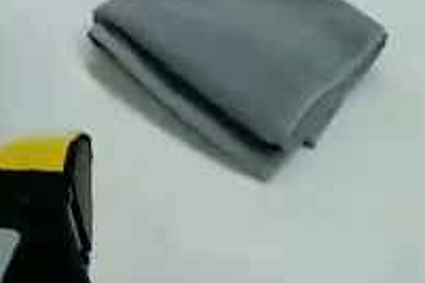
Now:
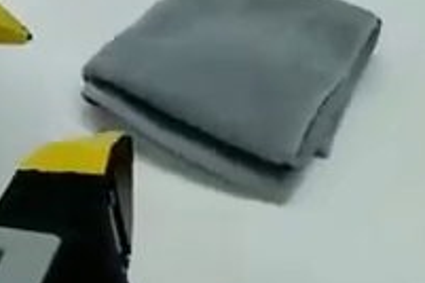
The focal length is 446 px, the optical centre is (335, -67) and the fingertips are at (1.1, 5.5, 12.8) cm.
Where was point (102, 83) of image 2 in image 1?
[112, 27]
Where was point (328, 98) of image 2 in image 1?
[327, 93]
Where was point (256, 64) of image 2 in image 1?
[264, 46]
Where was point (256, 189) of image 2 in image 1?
[244, 163]
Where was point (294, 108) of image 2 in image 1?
[294, 95]
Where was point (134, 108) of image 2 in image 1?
[139, 59]
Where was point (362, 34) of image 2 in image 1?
[368, 44]
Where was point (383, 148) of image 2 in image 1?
[368, 153]
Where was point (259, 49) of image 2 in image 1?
[268, 33]
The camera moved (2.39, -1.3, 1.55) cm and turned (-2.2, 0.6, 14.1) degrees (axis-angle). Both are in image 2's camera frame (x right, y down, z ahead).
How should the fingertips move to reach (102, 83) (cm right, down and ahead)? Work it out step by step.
Match in image 1: (112, 27)
Lens distortion: too large to triangulate
Estimated depth ≈ 28.9 cm
Right of the camera ≈ -17.5 cm
Down from the camera ≈ 11.3 cm
From the fingertips = (right, down, depth) - fingertips = (-17.5, 11.3, 28.9) - (1.1, 5.5, 12.8) = (-18.6, 5.8, 16.1) cm
If I closed now, would that point be between the fingertips? no
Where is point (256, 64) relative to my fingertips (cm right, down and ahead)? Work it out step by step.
Match in image 1: (264, 46)
Lens distortion: too large to triangulate
Estimated depth ≈ 31.8 cm
Right of the camera ≈ -5.9 cm
Down from the camera ≈ 9.8 cm
From the fingertips = (right, down, depth) - fingertips = (-5.9, 9.8, 31.8) - (1.1, 5.5, 12.8) = (-7.0, 4.3, 19.0) cm
If I closed now, would that point be between the fingertips? no
